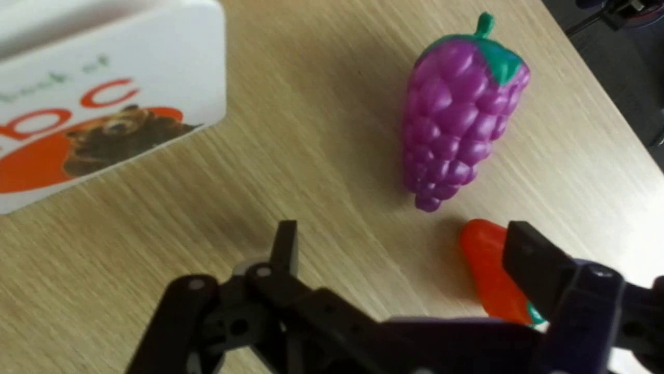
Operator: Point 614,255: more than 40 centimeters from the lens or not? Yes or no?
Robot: No.
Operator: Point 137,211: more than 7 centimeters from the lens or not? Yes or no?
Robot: Yes.
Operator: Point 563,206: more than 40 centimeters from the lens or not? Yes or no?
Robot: No.
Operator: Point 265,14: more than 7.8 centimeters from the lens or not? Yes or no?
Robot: Yes.
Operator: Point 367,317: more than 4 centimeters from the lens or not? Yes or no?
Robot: Yes.
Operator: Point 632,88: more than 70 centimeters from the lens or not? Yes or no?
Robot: Yes.
